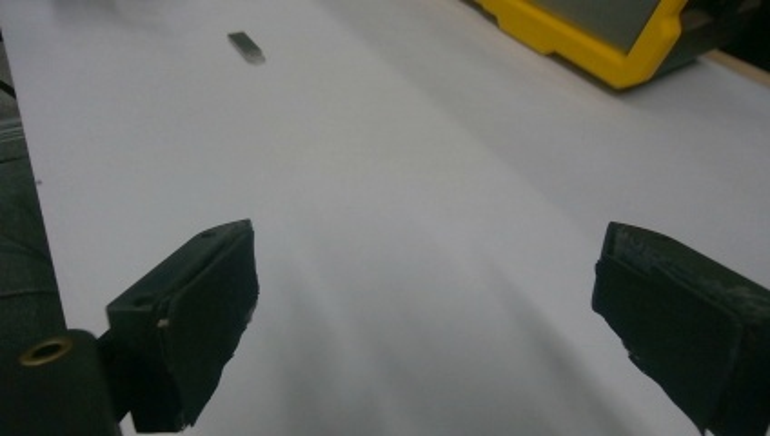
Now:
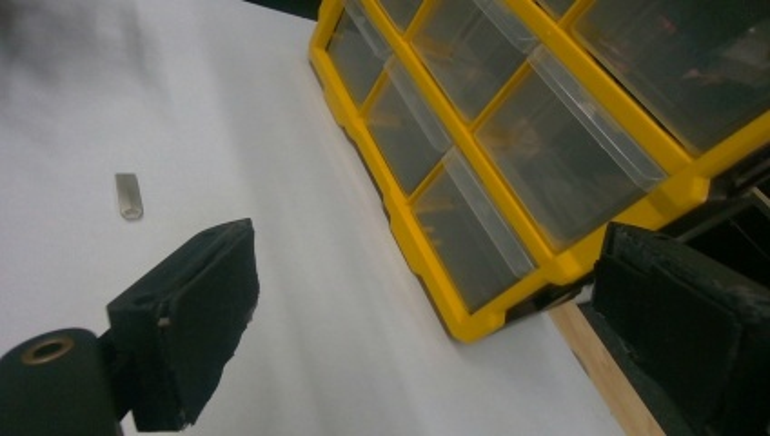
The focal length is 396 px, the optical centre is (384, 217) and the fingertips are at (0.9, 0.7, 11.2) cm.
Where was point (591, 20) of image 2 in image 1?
out of view
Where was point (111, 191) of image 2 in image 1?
[230, 47]
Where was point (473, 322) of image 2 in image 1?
[637, 53]
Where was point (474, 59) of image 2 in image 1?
out of view
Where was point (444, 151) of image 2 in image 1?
out of view
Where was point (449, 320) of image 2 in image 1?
[606, 72]
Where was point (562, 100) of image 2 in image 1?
out of view
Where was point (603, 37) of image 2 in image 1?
out of view
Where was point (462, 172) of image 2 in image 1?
out of view
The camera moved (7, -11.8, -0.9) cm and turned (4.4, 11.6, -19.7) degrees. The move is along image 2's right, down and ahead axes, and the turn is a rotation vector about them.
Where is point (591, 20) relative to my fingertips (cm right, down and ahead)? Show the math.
In image 1: out of view, so can't triangulate
Depth ≈ 24.5 cm
Right of the camera = (x − centre x) × depth ÷ focal length = (591 − 384) × 24.5 ÷ 396 = 12.8 cm
Down from the camera = (y − centre y) × depth ÷ focal length = (20 − 217) × 24.5 ÷ 396 = -12.2 cm
Offset = (right, down, depth) − fingertips = (12.8, -12.2, 24.5) − (0.9, 0.7, 11.2) = (11.9, -12.9, 13.3) cm
Between the fingers? no
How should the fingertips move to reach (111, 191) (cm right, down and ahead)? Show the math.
In image 1: (230, 47)
Lens distortion: small
Without the rotation = (230, 47) rotated by (-4.4, -11.6, 19.7) degrees = (206, 11)
Shift in y = 11 − 191 = -180 px
Pixels from centre = 11 − 217 = -206 px
Depth = (focal length × move down − pixels from centre × move ahead) ÷ shift = (396 × (-11.8) − (-206) × (-0.9)) ÷ (-180) = (-4672.8 − 185.4) ÷ (-180) = -4858.2 ÷ (-180) = 27.0 cm
Right of the camera ≈ -18.8 cm
Down from the camera ≈ -1.8 cm
Offset = (right, down, depth) − fingertips = (-18.8, -1.8, 27.0) − (0.9, 0.7, 11.2) = (-19.7, -2.5, 15.8) cm
Between the fingers? no
